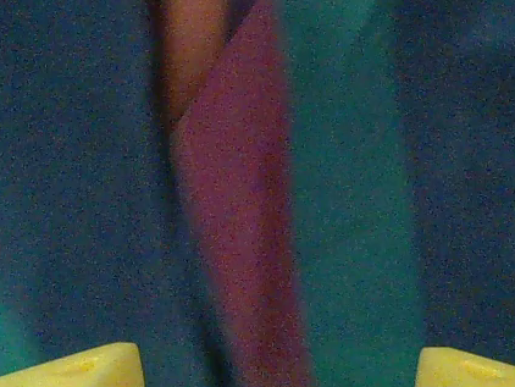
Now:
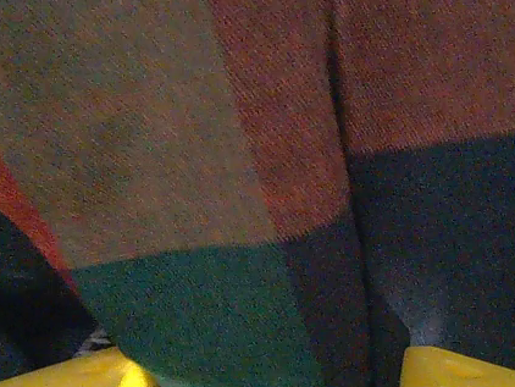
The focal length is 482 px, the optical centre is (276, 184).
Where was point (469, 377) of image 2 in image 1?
on the gripper
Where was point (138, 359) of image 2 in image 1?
on the gripper
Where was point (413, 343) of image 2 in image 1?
on the gripper
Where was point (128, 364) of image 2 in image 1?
on the gripper
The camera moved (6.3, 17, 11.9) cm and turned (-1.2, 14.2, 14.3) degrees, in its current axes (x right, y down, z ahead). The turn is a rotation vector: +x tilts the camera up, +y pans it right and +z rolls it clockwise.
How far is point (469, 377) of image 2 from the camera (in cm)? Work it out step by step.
Match in image 1: it moves with the camera, so can't triangulate
Estimated depth ~ 7.5 cm
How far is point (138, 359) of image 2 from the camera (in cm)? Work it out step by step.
Match in image 1: it moves with the camera, so can't triangulate
Estimated depth ~ 8.2 cm
